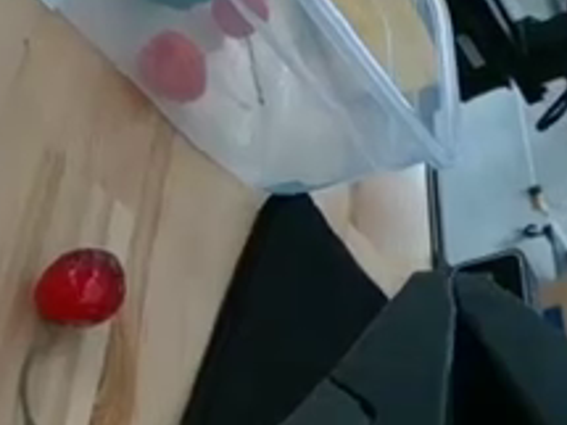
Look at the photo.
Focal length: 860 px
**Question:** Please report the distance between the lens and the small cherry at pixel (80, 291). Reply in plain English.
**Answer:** Close to 0.235m.

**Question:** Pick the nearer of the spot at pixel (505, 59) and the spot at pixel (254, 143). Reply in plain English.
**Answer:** That's the spot at pixel (254, 143).

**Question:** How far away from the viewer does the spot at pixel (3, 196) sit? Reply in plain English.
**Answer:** 0.245m from the camera.

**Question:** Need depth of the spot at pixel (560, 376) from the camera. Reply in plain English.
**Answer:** The camera is 0.074m from the spot at pixel (560, 376).

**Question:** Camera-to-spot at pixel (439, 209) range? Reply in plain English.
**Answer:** Close to 0.546m.

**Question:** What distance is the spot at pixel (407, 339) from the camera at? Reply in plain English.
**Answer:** 0.083m.

